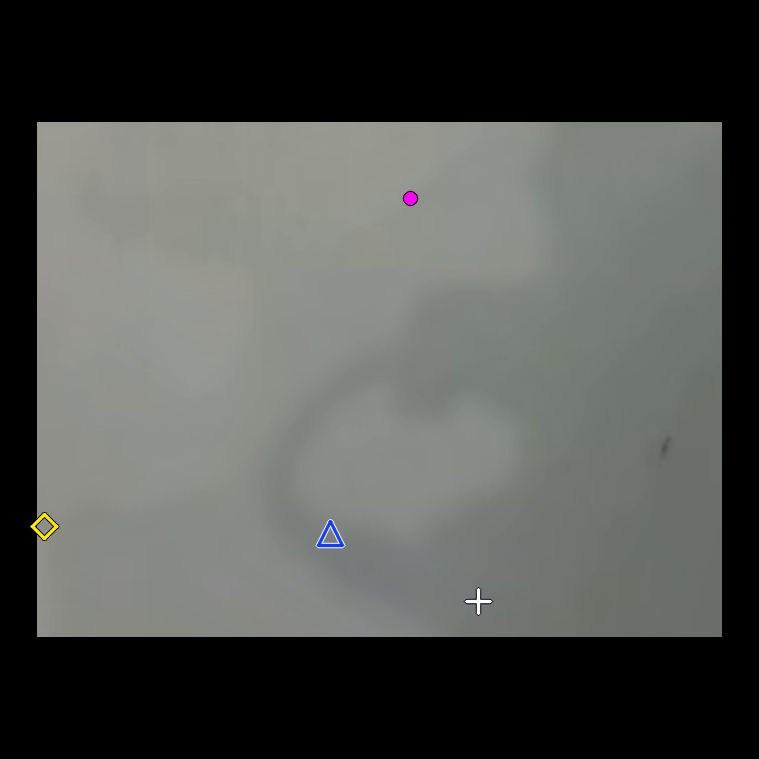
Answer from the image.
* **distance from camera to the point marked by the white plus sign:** 26.8 cm
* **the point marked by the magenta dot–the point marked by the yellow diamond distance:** 10.4 cm
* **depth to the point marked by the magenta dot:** 30.8 cm
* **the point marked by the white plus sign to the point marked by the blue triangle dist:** 3.4 cm
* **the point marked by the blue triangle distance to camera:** 28.0 cm
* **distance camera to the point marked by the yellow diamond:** 29.5 cm
